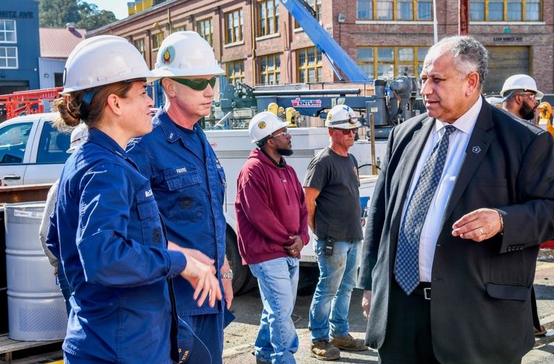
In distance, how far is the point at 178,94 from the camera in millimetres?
3766

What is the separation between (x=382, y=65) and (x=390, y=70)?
51 centimetres

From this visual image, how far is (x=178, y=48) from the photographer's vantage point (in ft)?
12.4

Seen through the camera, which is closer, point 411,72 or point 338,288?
point 338,288

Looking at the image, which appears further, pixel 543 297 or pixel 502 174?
pixel 543 297

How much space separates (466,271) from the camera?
3247 mm

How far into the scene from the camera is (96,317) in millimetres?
2570

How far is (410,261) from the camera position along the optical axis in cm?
341

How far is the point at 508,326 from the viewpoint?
10.7ft

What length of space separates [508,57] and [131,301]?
40.1m

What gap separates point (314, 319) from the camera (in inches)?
252

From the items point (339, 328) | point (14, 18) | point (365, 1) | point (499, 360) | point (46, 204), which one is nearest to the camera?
point (499, 360)

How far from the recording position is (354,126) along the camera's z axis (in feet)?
21.6

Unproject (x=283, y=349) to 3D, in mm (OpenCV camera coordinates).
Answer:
(53, 1266, 5531)

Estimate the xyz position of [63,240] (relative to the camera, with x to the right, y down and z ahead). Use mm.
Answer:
(-774, 211, 2649)

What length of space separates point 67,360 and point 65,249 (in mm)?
408

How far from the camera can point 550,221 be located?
3267mm

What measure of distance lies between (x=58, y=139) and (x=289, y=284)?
543cm

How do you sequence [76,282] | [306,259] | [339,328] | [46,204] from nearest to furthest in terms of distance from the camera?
[76,282], [46,204], [339,328], [306,259]

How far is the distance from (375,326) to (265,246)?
7.09ft

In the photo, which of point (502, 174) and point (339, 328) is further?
point (339, 328)

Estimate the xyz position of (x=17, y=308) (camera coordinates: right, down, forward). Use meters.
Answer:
(-1.93, 0.94, 5.42)

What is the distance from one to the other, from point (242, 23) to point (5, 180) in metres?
34.9
